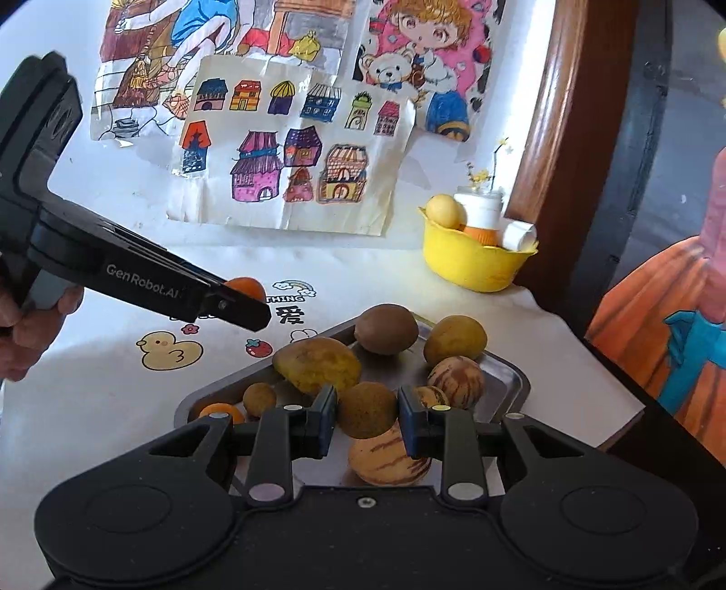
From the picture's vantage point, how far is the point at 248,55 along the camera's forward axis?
0.36 m

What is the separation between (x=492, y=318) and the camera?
480mm

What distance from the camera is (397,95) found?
1.517 feet

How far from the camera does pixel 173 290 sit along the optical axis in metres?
0.12

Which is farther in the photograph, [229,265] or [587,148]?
[587,148]

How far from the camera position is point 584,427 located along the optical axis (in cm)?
30.6

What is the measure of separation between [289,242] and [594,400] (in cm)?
51.3

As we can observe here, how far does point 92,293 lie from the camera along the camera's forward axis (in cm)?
32.3

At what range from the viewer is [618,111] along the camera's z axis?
0.49 metres

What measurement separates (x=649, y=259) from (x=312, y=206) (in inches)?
26.74

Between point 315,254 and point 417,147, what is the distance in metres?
0.26

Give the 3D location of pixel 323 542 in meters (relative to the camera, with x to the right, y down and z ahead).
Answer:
(-0.007, 0.036, 0.044)

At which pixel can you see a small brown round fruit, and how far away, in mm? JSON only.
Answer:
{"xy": [366, 410], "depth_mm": 133}

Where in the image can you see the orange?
(245,287)

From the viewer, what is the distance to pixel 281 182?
48.0cm

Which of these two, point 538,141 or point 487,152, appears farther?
point 487,152

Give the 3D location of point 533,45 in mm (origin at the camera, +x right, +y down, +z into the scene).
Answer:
(331, -530, 452)

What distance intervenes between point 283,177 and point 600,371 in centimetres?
56.2

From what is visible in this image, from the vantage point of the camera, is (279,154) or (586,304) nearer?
(279,154)
